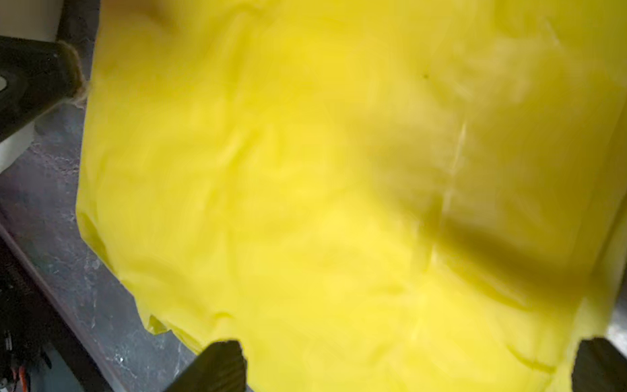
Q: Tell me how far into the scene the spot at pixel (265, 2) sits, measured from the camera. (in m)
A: 0.160
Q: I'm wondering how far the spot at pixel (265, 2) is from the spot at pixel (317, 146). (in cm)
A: 5.2
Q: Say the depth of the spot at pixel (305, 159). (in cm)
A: 16.4
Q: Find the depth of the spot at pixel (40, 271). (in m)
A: 0.352
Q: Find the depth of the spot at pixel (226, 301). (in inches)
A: 8.1
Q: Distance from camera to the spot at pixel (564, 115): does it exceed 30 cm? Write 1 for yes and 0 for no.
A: 0
